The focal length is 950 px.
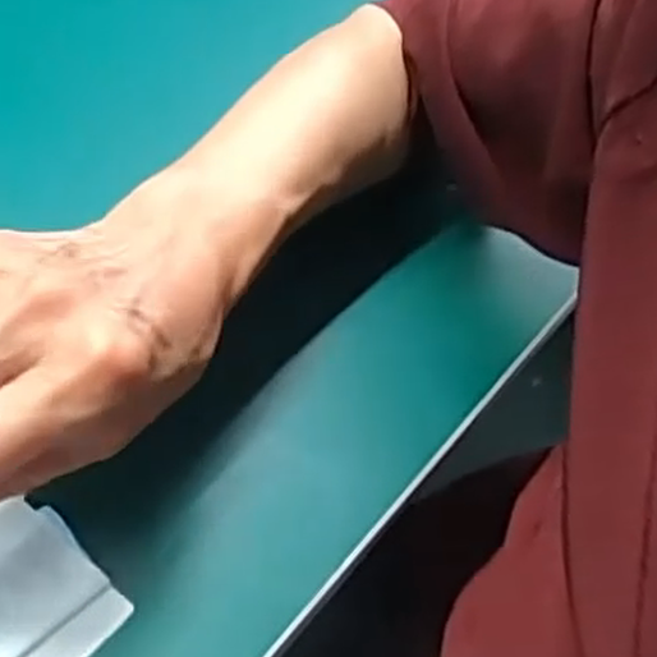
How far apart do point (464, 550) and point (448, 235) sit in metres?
0.156

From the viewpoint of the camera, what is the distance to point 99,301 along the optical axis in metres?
0.280

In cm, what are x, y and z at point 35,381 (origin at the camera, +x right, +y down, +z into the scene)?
(-8.4, 1.5, 26.4)

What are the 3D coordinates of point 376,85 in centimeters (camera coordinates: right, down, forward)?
(2.1, -11.2, 43.6)

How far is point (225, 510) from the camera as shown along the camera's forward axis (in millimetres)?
363

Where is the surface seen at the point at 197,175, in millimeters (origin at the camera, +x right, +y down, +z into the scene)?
(-52, -60, 367)

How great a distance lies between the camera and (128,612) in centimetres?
32.4

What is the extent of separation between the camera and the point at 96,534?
13.35 inches

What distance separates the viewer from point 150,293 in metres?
0.305

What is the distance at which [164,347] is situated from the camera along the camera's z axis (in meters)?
0.295

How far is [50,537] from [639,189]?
9.08 inches

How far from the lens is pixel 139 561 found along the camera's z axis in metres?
0.339

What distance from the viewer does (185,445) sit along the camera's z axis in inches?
14.59

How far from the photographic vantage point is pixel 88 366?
0.266 metres
